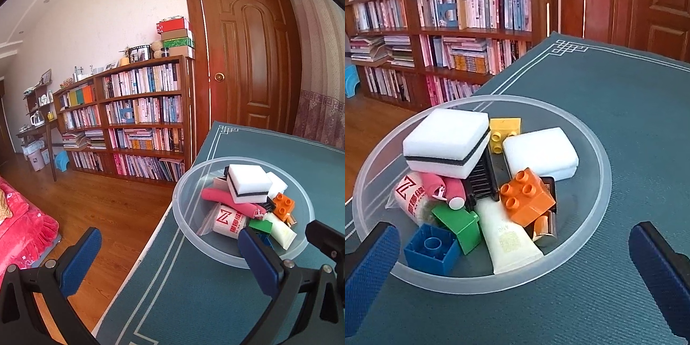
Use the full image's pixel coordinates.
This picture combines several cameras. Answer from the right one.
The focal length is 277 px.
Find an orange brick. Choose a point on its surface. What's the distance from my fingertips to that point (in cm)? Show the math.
Where the fingertips would meet: at (515, 220), depth ≈ 12.9 cm
Orange brick: at (529, 197), depth ≈ 19.5 cm
Forward = object depth - fingertip depth = 19.5 - 12.9 = 6.6 cm
Right of the fingertips ≈ 1.1 cm
Down from the fingertips ≈ 0.2 cm
Total distance = sqrt(forward^2 + right^2 + down^2) = sqrt(6.6^2 + 1.1^2 + 0.2^2) = 6.7 cm
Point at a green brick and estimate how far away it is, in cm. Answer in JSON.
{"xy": [457, 224], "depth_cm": 18.5}
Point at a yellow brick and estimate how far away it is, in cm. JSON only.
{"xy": [504, 128], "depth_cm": 26.9}
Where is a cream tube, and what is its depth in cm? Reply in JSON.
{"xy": [509, 240], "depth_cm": 18.9}
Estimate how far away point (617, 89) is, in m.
0.382
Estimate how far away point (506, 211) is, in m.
0.201
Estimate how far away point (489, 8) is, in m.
1.186
